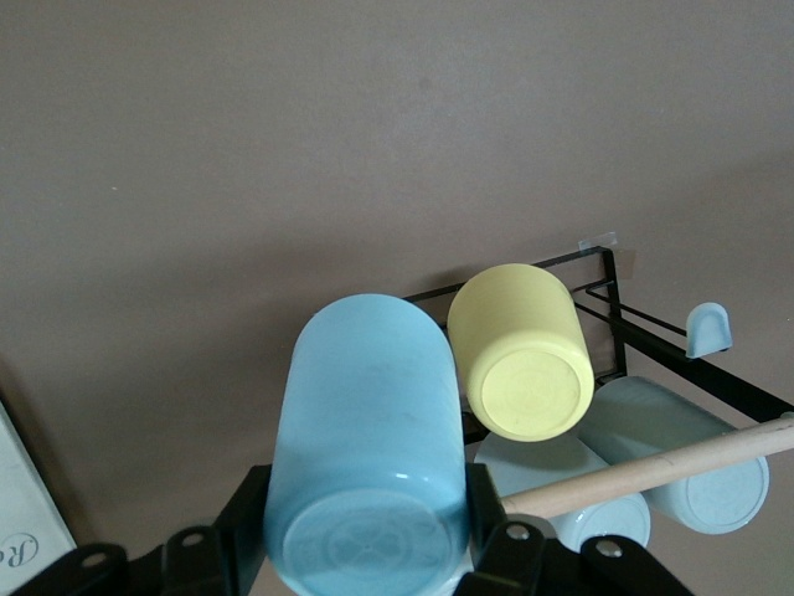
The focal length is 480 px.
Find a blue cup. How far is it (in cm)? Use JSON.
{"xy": [369, 461], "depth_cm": 11.9}
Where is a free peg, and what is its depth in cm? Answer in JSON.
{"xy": [707, 328], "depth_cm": 25.8}
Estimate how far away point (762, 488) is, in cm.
24.4
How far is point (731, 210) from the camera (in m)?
0.377
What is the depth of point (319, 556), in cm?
12.0
